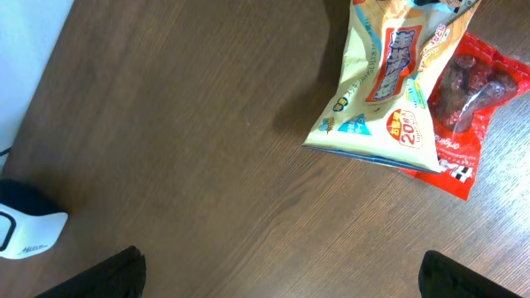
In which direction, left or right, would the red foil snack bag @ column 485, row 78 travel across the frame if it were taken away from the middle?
right
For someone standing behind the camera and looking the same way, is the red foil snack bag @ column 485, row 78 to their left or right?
right
